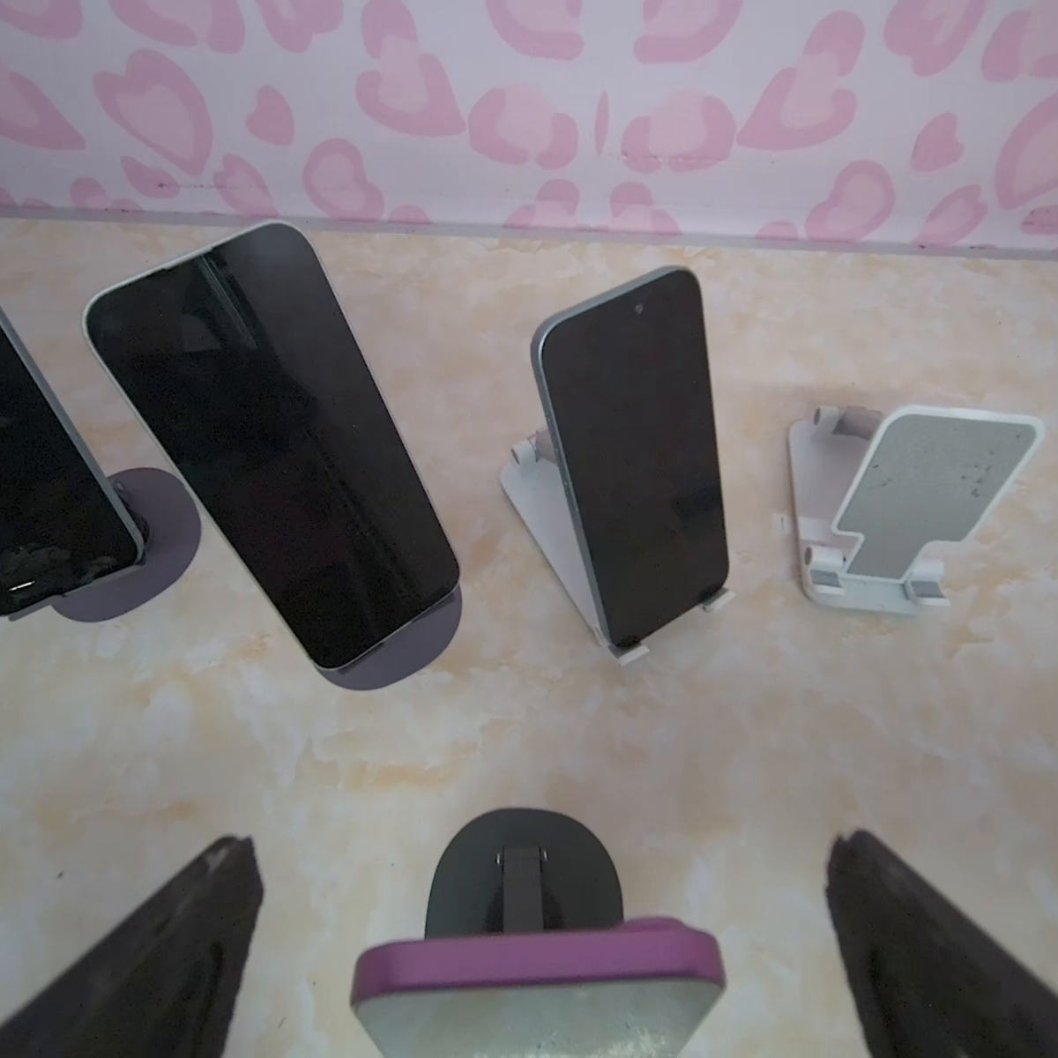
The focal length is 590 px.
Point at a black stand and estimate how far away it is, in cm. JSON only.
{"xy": [528, 875], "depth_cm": 24.0}
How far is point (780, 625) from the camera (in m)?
0.307
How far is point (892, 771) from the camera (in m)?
0.276
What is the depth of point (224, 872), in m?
0.087
